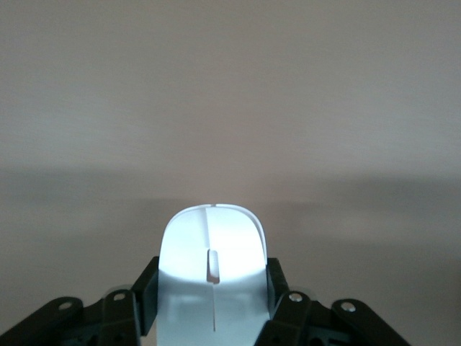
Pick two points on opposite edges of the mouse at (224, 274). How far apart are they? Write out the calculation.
Actual size ≈ 5.1 cm
Edges: (158, 274), (266, 274)
Apparent size = 266 - 158 = 108 px
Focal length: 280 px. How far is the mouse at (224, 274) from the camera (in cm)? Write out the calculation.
Depth = focal length · actual size / apparent size = 280 · 5.1 / 108 = 13.2 cm
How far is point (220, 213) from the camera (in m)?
0.141
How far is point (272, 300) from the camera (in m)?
0.127
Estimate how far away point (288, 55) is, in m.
0.234
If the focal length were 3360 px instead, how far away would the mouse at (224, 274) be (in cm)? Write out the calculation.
Depth = focal length · actual size / apparent size = 3360 · 5.1 / 108 = 158.7 cm
